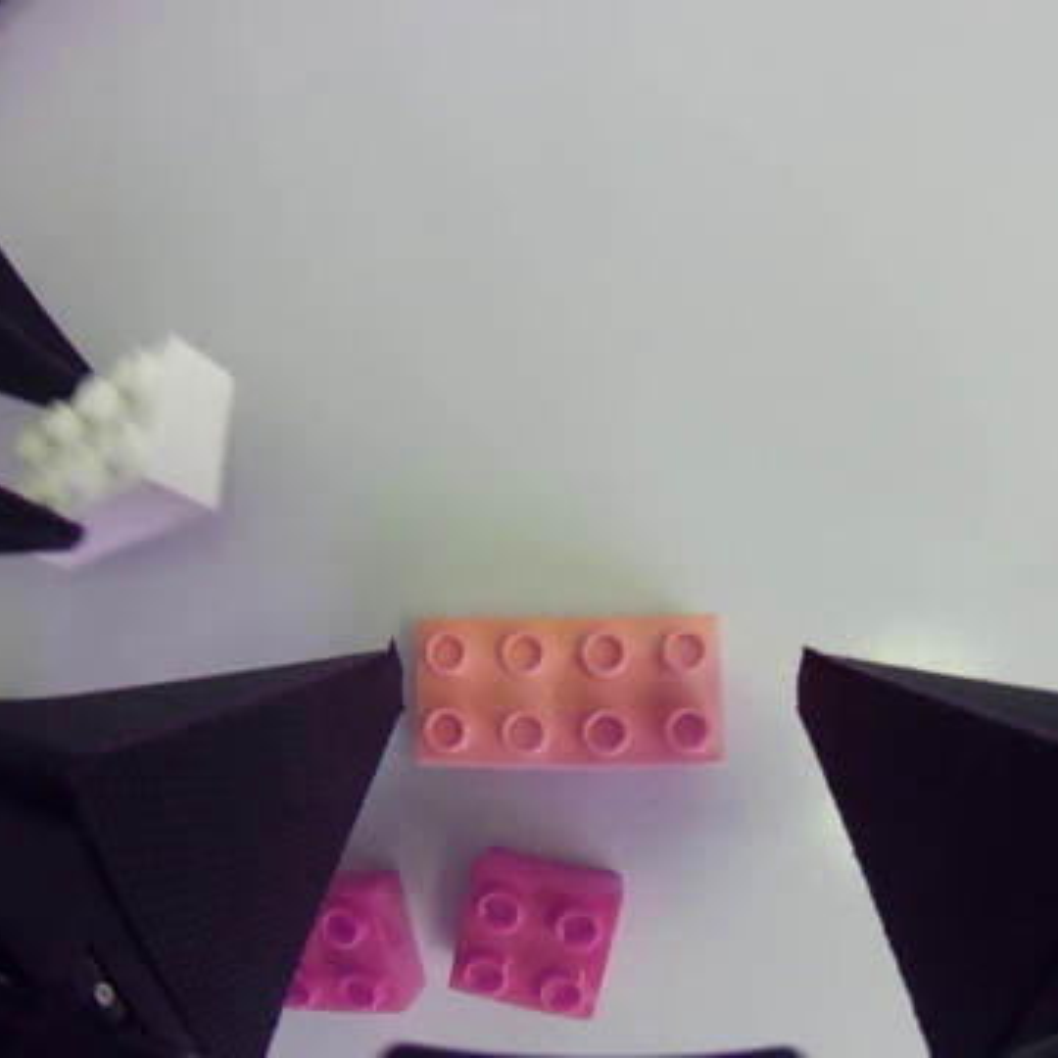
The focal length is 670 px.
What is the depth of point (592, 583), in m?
0.15
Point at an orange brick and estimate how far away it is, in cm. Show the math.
Location: (568, 700)
Opposite edges: (565, 619), (567, 769)
Span in pixels = √((567 − 565)² + (769 − 619)²) = 150 px
True span ≈ 3.1 cm
Distance = focal length × true span ÷ span in pixels = 670 × 3.1 ÷ 150 = 13.8 cm
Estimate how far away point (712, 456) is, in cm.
16.5
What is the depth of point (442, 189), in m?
0.20
